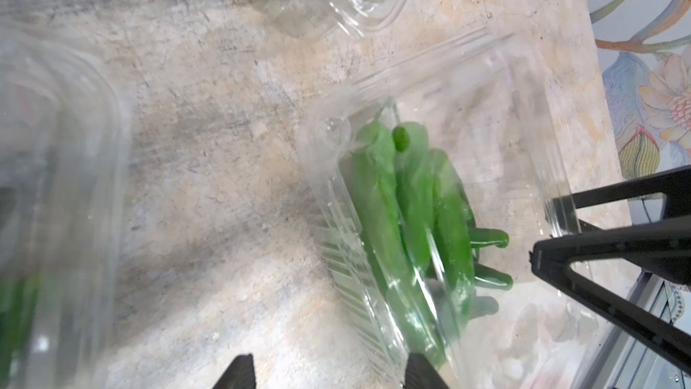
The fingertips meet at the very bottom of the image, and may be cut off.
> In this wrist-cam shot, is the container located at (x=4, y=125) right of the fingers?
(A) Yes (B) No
B
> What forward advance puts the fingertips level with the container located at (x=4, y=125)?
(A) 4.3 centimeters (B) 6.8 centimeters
A
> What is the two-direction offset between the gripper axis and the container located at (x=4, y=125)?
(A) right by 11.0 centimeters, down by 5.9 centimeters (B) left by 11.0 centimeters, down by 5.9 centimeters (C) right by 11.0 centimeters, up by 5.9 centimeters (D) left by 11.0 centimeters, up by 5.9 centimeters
D
